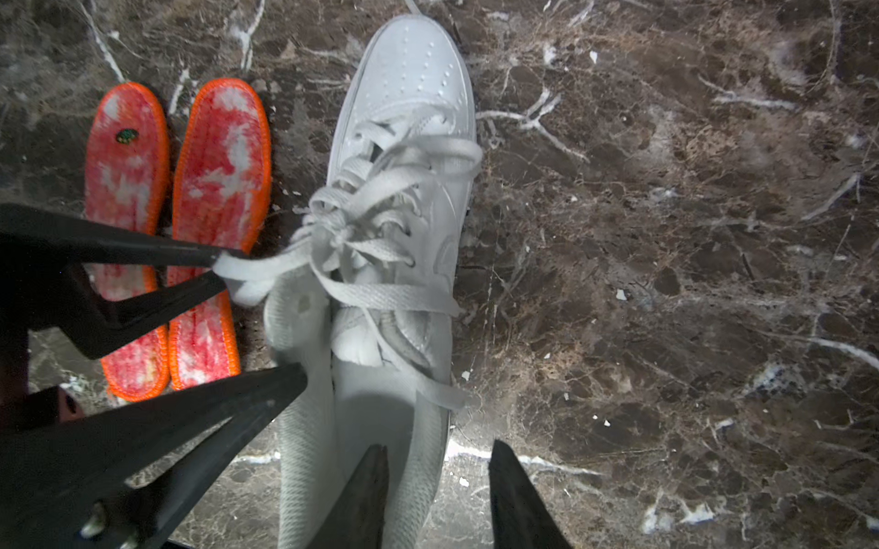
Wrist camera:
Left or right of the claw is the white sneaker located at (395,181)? Left.
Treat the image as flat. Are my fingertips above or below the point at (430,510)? Above.
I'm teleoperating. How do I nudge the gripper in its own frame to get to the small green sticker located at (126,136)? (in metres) Left by 0.247 metres, then up by 0.076 metres, then forward by 0.201 metres.
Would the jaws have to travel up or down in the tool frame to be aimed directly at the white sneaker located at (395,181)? Up.
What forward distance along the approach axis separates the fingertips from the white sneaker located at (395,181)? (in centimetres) Approx. 7.6 centimetres.
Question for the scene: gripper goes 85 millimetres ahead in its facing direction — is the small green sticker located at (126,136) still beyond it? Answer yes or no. Yes.
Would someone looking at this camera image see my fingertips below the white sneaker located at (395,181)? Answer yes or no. Yes.
